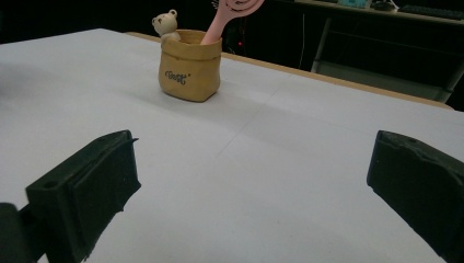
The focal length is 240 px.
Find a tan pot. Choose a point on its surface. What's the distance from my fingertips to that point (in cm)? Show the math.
Where the fingertips would meet: at (250, 149), depth ≈ 11.2 cm
Tan pot: at (188, 79), depth ≈ 29.9 cm
Ahead = object depth − fingertip depth = 29.9 − 11.2 = 18.7 cm
Right of the fingertips ≈ -6.2 cm
Down from the fingertips ≈ -7.5 cm
Total distance = √(ahead² + right² + down²) = √(18.7² + (-6.2)² + (-7.5)²) = 21.1 cm
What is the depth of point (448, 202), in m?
0.064
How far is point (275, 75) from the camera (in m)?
0.436
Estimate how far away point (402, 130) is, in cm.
29.5
